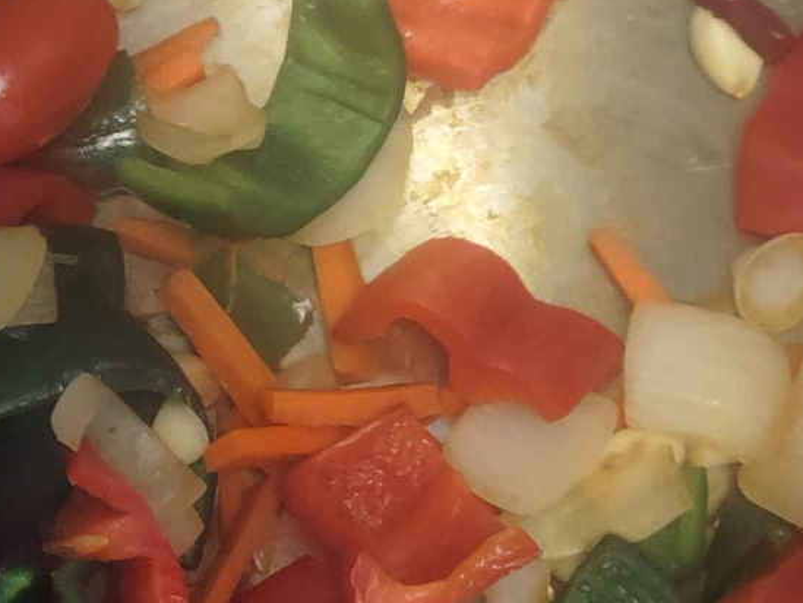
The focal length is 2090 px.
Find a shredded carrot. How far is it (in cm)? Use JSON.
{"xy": [348, 404], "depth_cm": 30.6}
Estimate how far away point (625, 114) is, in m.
0.340
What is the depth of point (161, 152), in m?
0.318
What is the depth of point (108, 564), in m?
0.287
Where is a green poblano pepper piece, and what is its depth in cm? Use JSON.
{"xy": [300, 110], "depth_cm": 31.5}
